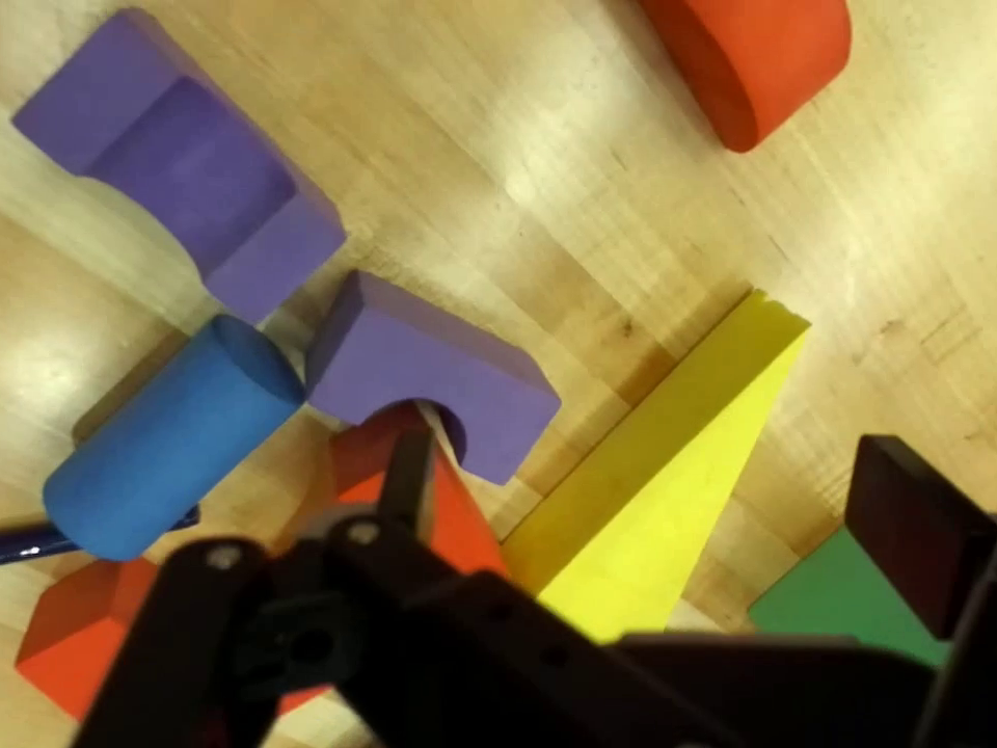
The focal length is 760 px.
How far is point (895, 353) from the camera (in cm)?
34.0
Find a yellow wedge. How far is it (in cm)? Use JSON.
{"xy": [673, 482], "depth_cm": 27.3}
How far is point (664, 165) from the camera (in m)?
0.268
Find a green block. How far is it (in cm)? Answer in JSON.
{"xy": [842, 592], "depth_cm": 35.8}
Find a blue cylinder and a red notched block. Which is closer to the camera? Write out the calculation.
Blue cylinder: pixel (174, 437), depth ≈ 22.4 cm
Red notched block: pixel (465, 521), depth ≈ 26.1 cm
Depths: 22.4 < 26.1
Answer: blue cylinder
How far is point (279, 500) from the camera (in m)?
0.283
